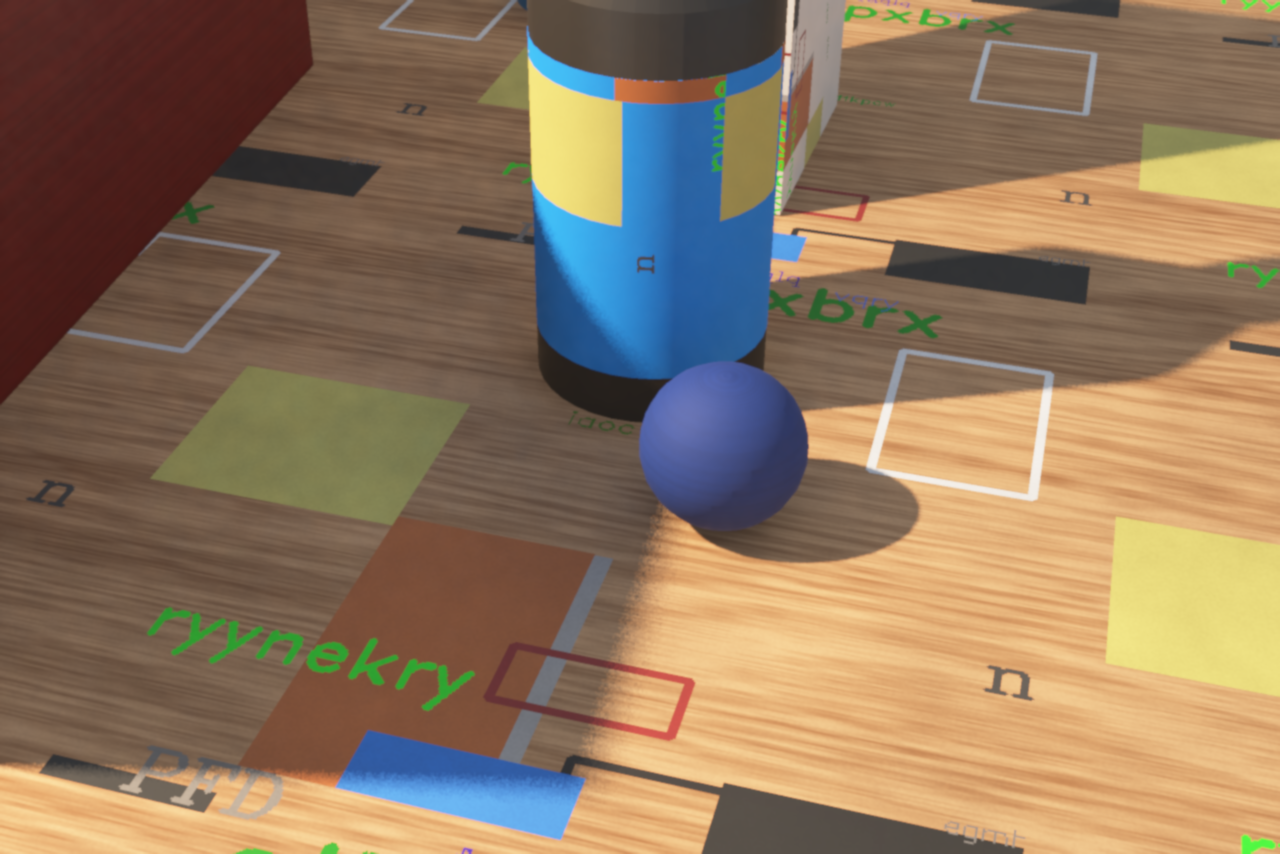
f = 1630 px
From where this photo was taken, how far away is the surface at [379, 342] in centimeters? No need to be exact. Digits only.
49
Which one's further back, the surface at [525, 243] or the ball seen at [724, 446]?
surface at [525, 243]
Give me the range from the camera to the surface at [168, 139]. I need it in centimeters. No need to be exact. Digits only.
54
hey which is further back, the surface at [611, 255] or the surface at [568, 727]
surface at [611, 255]
At what distance from the camera does the surface at [802, 59] appear in centimeters? No need to be exact. Digits only.
54
